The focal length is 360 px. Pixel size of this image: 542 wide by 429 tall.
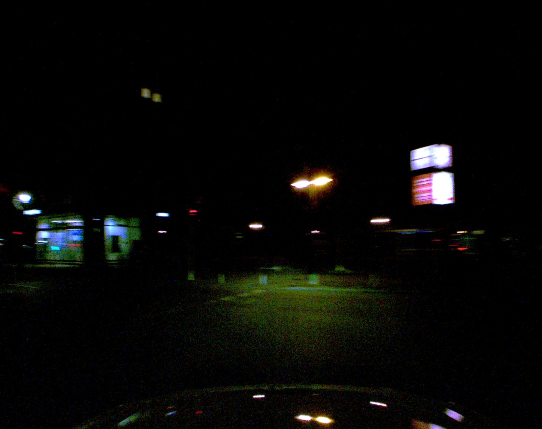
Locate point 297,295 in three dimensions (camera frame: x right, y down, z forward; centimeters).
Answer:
(78, 227, 996)

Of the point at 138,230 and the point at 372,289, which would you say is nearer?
the point at 372,289

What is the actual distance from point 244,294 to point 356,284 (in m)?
3.50

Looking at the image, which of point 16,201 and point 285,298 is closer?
point 285,298

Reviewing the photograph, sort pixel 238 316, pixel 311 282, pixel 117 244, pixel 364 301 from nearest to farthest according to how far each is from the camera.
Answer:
1. pixel 238 316
2. pixel 364 301
3. pixel 311 282
4. pixel 117 244

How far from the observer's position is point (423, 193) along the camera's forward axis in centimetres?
1426

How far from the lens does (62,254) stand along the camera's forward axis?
28.5 m

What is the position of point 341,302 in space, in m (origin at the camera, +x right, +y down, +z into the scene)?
(1.77, 2.17, 8.71)

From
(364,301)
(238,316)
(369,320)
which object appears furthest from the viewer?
(364,301)

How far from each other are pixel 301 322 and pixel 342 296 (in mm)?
3273

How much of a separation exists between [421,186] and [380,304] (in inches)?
297

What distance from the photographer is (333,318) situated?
7066 mm

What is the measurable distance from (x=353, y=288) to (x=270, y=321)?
464 cm

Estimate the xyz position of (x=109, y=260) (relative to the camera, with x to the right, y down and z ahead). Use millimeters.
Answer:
(-11253, 3192, 25010)

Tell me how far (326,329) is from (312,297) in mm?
3366

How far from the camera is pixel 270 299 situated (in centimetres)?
937

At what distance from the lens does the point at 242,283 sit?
12.4 metres

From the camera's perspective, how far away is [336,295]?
981cm

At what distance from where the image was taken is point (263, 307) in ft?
26.7

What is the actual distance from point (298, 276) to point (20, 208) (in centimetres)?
2324

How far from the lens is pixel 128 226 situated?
2667 cm

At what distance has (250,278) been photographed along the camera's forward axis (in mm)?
13868

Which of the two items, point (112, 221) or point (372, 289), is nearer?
point (372, 289)
